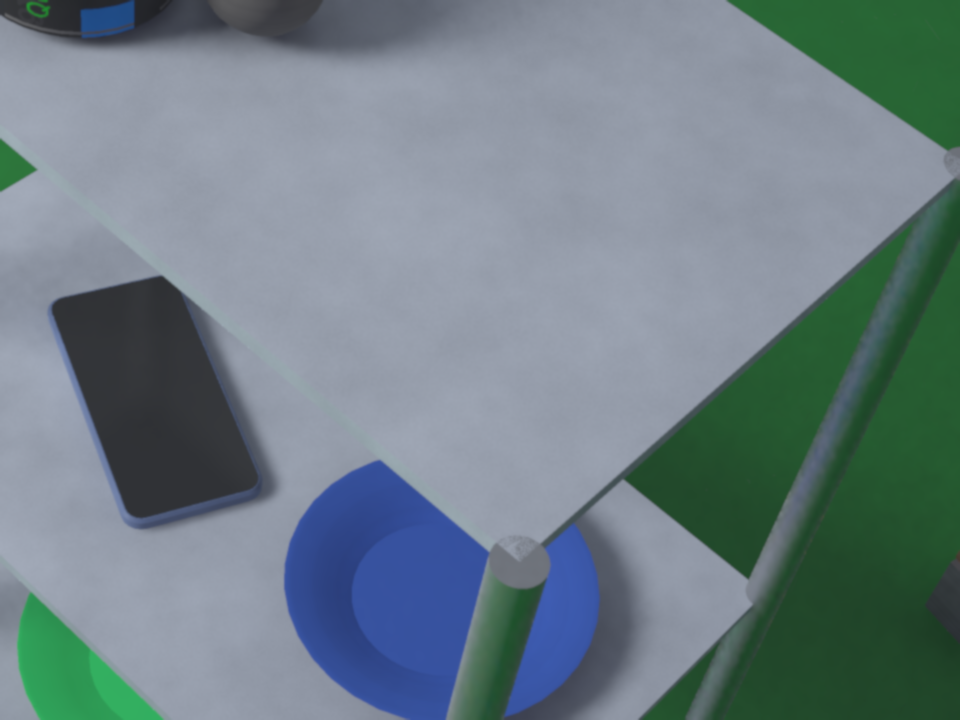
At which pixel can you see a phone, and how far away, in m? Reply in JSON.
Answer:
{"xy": [153, 402], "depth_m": 0.969}

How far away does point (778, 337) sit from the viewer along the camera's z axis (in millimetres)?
664

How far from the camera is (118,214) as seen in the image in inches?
25.68

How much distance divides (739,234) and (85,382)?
0.408 m

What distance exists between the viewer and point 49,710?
117.5 cm

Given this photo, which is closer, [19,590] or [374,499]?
[374,499]

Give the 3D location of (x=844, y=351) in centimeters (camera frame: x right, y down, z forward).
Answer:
(27.5, -0.6, 147.7)

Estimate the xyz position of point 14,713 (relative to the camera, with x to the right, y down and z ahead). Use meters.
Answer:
(-0.284, 0.215, 1.193)

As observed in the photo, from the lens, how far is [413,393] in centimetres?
62.3

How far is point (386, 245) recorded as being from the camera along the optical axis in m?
0.660

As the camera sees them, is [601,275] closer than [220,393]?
Yes

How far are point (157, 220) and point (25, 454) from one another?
0.330m

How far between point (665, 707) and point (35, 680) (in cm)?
39.9

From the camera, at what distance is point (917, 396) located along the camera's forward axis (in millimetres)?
1459

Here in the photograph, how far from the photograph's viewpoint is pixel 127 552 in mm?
923

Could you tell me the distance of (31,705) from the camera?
1198 mm

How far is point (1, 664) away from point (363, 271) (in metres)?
0.654

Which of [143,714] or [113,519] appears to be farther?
[143,714]
